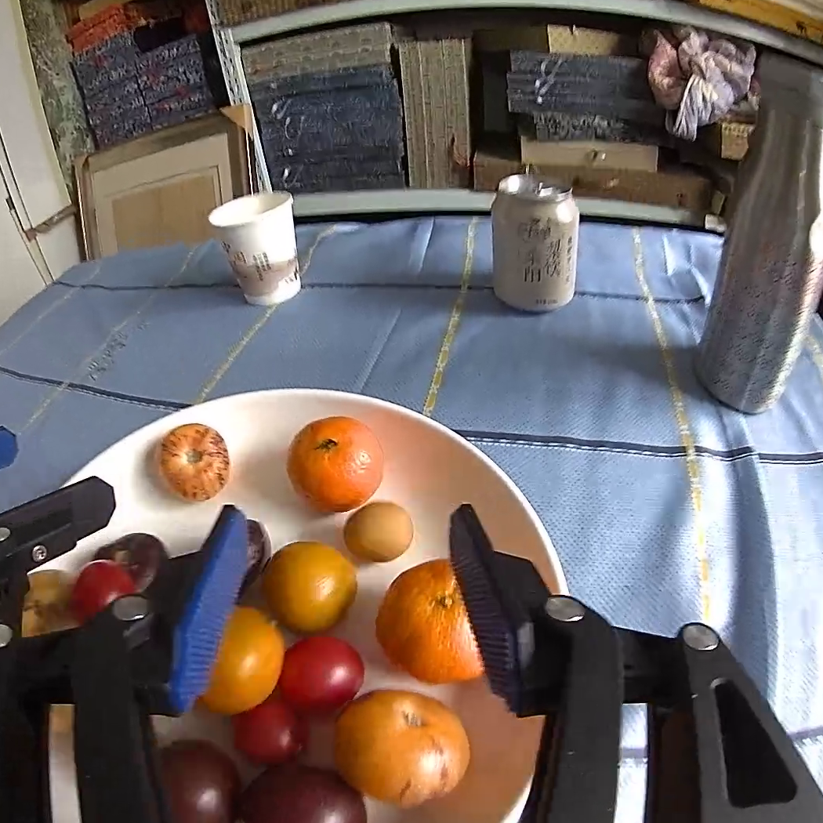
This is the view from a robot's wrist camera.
If the photo is rotated 180 degrees, on which side of the can at pixel (536, 244) does the small tan fruit at pixel (379, 530) appear, right or left?
=> right
If both were moved onto an empty tray, which would take up less of its surface, the small tan fruit at pixel (379, 530) or the paper cup at pixel (262, 255)?
=> the small tan fruit
Which side of the paper cup at pixel (262, 255) is the can at pixel (536, 244) not on, right or left?
=> left
